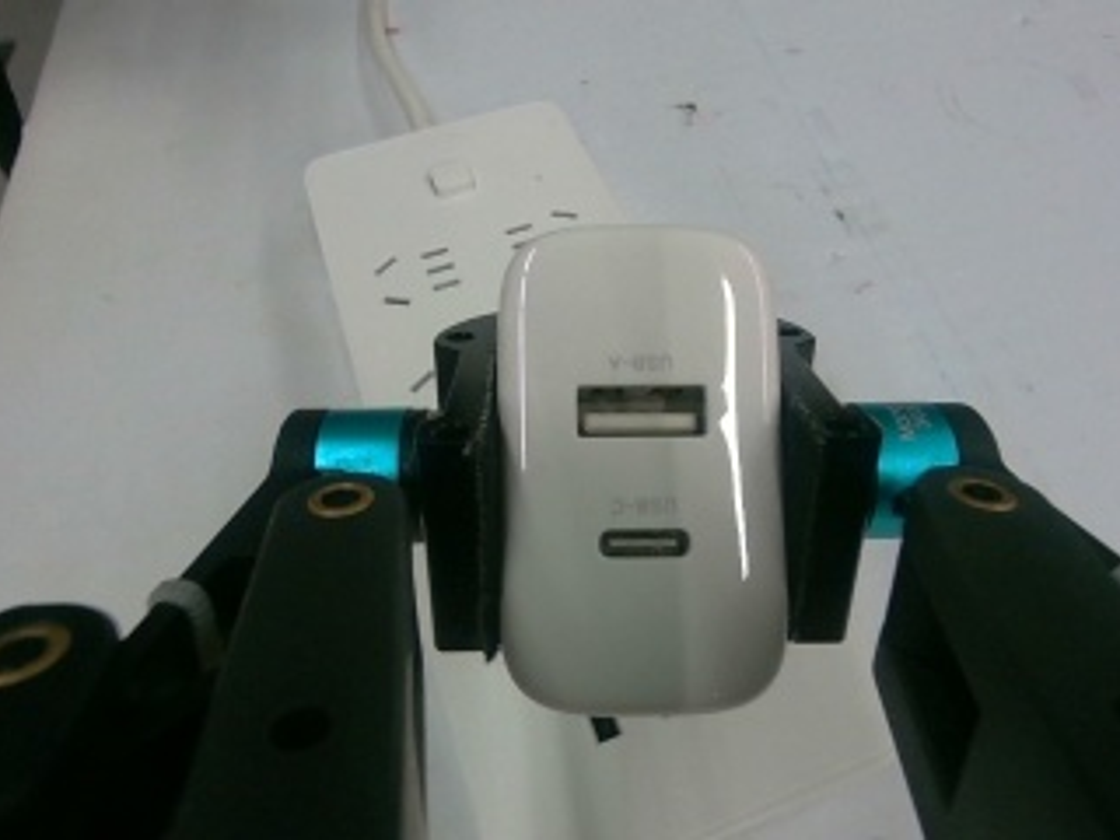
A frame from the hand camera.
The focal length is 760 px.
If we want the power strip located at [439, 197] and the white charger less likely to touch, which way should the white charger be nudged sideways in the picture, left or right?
right
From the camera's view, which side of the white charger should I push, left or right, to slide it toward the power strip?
right
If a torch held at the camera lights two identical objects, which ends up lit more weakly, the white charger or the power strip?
the power strip
